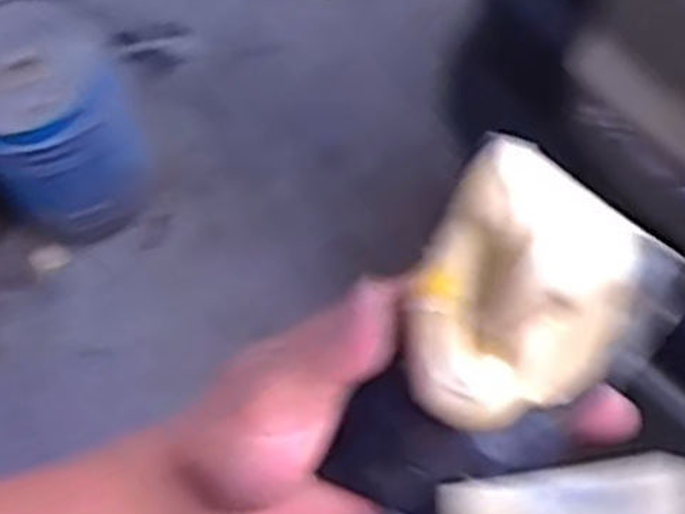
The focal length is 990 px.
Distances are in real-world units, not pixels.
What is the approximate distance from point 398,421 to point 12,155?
126.1 centimetres

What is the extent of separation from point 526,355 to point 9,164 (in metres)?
1.32

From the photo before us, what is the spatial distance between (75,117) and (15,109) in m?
0.12

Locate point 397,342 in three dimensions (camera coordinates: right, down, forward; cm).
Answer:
(1.7, 2.7, 31.3)

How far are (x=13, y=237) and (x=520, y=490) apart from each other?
57.75 inches

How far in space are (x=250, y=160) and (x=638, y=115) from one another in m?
0.97

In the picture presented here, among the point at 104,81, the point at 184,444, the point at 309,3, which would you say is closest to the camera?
the point at 184,444

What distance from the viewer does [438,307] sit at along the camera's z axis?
303 mm

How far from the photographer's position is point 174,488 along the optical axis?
1.177ft

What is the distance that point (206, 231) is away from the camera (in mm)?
1720

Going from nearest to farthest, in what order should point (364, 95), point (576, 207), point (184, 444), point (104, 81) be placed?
point (576, 207)
point (184, 444)
point (104, 81)
point (364, 95)

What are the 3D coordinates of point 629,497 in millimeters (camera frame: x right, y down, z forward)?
(92, 77, 319)

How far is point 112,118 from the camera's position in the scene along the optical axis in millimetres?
1435

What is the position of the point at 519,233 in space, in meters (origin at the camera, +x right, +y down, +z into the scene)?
(0.051, -0.007, 0.285)

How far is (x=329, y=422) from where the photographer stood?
0.33 metres

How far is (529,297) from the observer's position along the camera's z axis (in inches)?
11.24

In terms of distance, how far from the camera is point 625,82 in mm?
792

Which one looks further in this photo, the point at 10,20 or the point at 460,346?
the point at 10,20

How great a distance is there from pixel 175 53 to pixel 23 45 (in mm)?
529

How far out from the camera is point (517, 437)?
0.33 meters

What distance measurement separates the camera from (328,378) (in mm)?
319

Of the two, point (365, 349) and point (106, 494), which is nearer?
point (365, 349)

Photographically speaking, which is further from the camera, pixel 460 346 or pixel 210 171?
pixel 210 171
